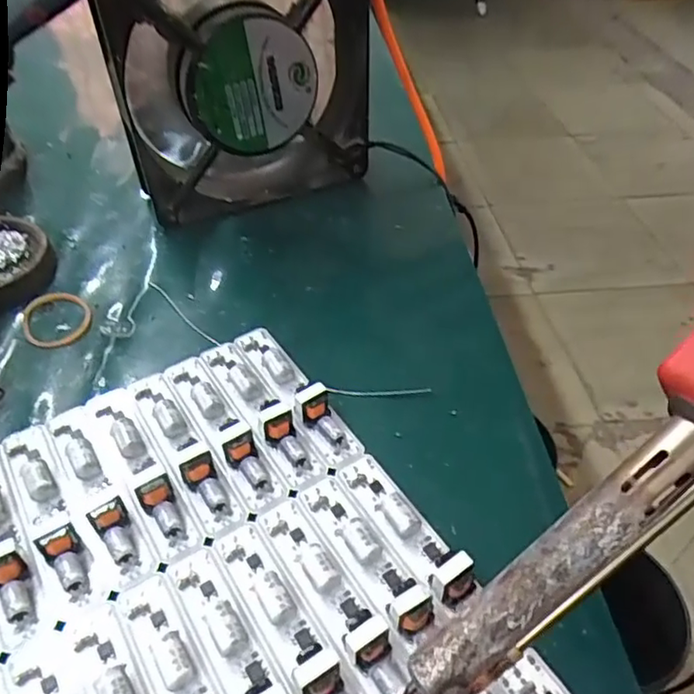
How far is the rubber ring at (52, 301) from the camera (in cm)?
26.7
